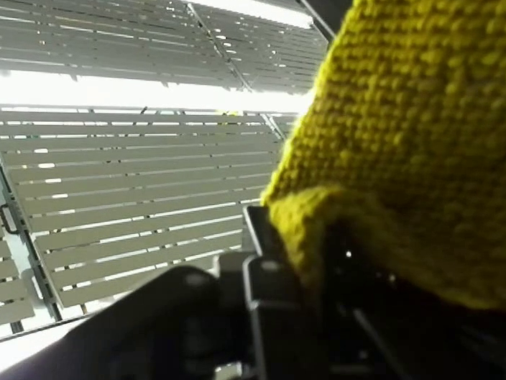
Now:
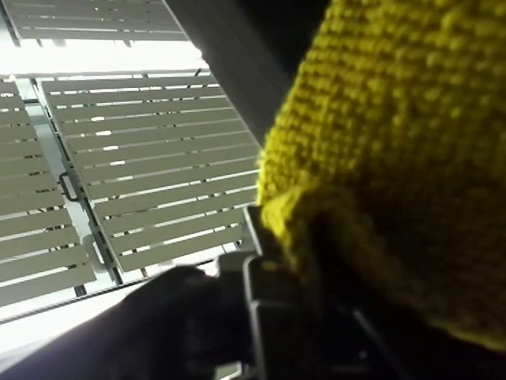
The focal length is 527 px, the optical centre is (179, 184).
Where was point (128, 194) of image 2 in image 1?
[70, 228]
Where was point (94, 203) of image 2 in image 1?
[35, 236]
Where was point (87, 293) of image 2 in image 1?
[24, 330]
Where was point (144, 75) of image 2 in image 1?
[90, 110]
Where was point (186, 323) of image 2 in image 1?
on the gripper
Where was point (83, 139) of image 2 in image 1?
[25, 170]
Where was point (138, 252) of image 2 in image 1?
[78, 288]
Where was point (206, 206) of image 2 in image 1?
[149, 242]
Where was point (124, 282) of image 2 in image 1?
[64, 318]
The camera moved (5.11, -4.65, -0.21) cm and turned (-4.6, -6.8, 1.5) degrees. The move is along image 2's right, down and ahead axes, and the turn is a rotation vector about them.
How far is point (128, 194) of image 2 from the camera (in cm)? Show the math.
In image 1: (70, 228)
Lens distortion: small
Without the rotation = (70, 228) rotated by (4.6, 6.8, -1.5) degrees = (135, 187)
Parallax in x = 135 - 128 = 7 px, too small to triangulate
Depth ≈ 367.2 cm
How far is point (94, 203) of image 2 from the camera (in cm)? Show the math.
In image 1: (35, 236)
Lens distortion: small
Without the rotation = (35, 236) rotated by (4.6, 6.8, -1.5) degrees = (102, 196)
Parallax in x = 102 - 94 = 8 px, too small to triangulate
Depth ≈ 352.8 cm
